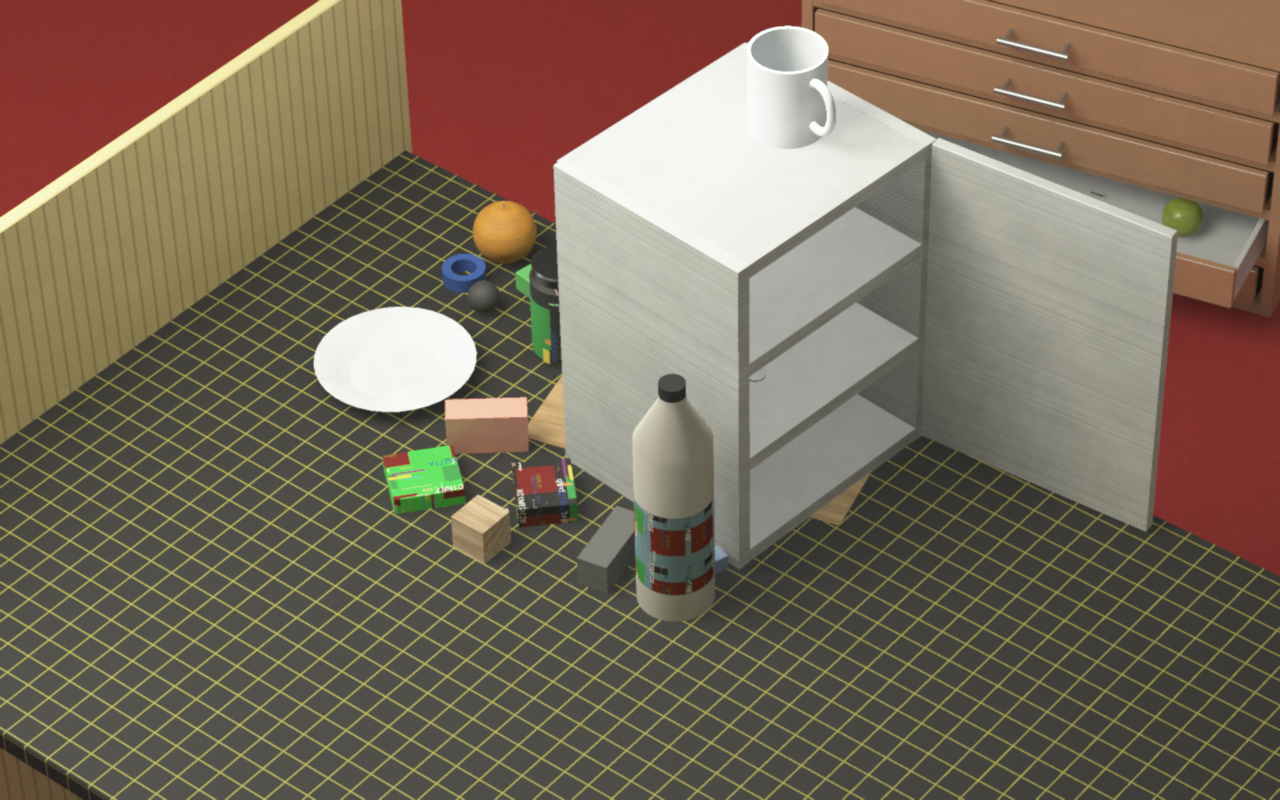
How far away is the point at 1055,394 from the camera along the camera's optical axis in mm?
4423

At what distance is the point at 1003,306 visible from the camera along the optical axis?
14.414ft

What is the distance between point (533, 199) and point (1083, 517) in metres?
1.78

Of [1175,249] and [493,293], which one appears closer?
[1175,249]

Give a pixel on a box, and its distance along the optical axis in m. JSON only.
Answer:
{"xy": [424, 479], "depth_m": 4.521}

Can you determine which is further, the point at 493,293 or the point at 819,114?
the point at 493,293

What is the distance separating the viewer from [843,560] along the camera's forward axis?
14.562ft

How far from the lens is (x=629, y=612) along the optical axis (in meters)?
4.38

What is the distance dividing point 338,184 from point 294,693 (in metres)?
0.88

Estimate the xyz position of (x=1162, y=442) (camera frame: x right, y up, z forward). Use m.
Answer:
(0.746, -0.061, 5.620)

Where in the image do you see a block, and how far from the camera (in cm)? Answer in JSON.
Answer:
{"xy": [608, 552], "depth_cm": 439.6}

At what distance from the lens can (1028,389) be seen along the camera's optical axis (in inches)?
174.98

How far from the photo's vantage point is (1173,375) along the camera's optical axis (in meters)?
5.73

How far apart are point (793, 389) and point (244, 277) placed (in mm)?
794

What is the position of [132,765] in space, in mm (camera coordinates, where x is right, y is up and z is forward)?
(-544, -392, 4216)

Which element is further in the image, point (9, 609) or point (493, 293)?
point (493, 293)

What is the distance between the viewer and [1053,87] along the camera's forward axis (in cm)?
572.7

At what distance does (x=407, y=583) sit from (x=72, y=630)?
14.81 inches

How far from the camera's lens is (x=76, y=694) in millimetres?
4299
